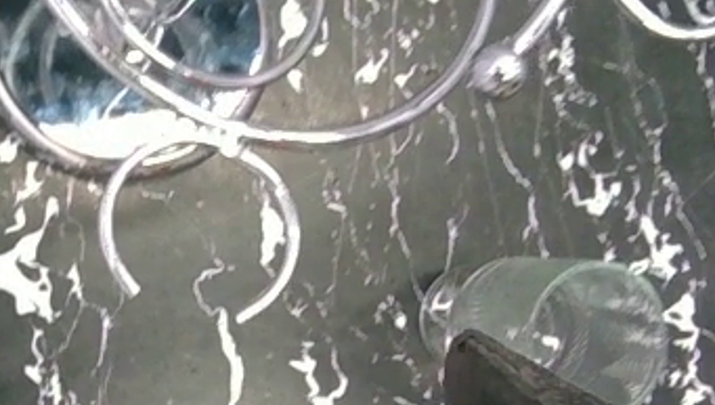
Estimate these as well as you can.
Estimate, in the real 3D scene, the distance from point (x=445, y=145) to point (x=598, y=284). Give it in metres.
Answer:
Roughly 0.125m.
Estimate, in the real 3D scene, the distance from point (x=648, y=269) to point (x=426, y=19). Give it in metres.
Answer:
Roughly 0.192m.
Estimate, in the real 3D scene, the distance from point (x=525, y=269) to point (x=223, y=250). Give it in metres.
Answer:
Roughly 0.145m.
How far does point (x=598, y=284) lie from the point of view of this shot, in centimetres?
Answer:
41.1cm from the camera.
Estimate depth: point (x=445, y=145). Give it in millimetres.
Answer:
Estimated at 500mm.
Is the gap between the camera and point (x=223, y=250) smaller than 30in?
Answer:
Yes
